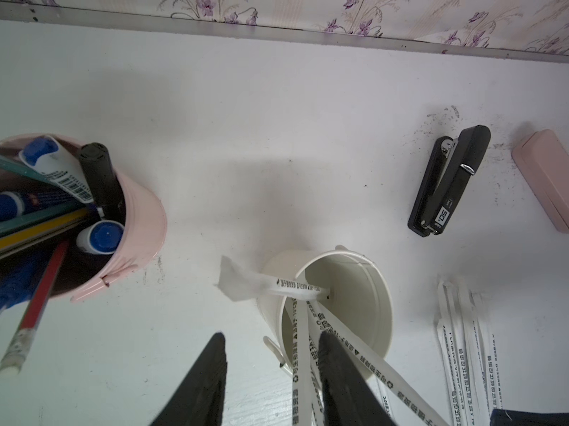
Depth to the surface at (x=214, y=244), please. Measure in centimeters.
The surface at (x=214, y=244) sits about 27.1 cm away.

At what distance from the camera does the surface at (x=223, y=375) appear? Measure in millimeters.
Close to 90 mm.

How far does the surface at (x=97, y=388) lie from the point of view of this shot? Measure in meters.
Approximately 0.228 m.

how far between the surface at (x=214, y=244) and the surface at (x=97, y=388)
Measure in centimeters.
The distance is about 16.7 cm.

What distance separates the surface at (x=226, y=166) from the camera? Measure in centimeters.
The camera is 28.4 cm from the surface at (x=226, y=166).

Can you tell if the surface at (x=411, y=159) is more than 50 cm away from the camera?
no

